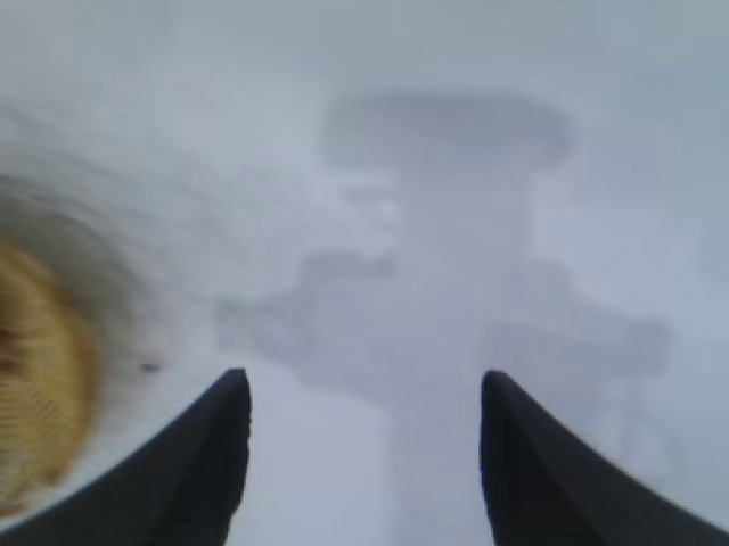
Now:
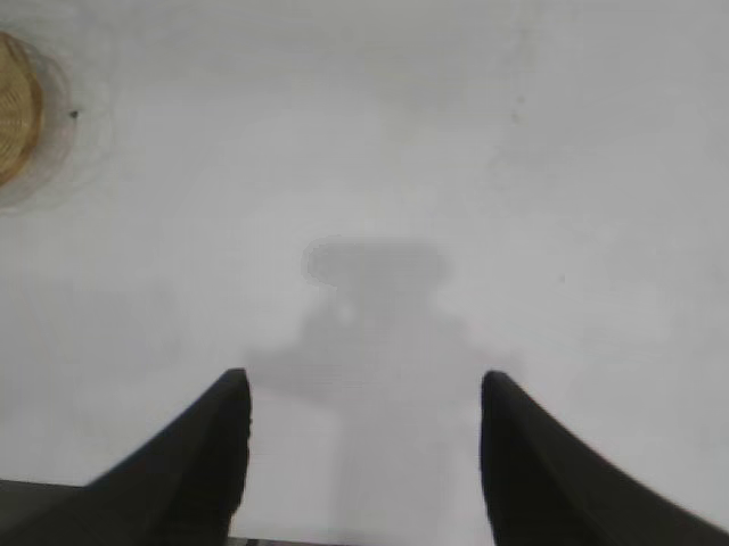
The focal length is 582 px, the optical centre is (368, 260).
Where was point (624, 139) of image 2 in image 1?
out of view
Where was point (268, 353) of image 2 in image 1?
out of view
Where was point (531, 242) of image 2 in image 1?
out of view
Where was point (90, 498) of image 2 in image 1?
on the gripper
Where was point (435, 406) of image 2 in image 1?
out of view
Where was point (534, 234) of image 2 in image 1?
out of view
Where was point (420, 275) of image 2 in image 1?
out of view
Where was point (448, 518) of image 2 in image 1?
out of view
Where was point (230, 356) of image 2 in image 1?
out of view
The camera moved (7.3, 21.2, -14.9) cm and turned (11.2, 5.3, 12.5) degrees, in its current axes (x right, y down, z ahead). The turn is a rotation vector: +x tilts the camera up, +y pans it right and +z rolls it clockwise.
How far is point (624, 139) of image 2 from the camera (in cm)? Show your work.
In image 1: out of view, so can't triangulate
Depth by eye ~ 37.5 cm
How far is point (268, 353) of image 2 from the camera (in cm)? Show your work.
In image 1: out of view, so can't triangulate
Depth by eye ~ 36.4 cm
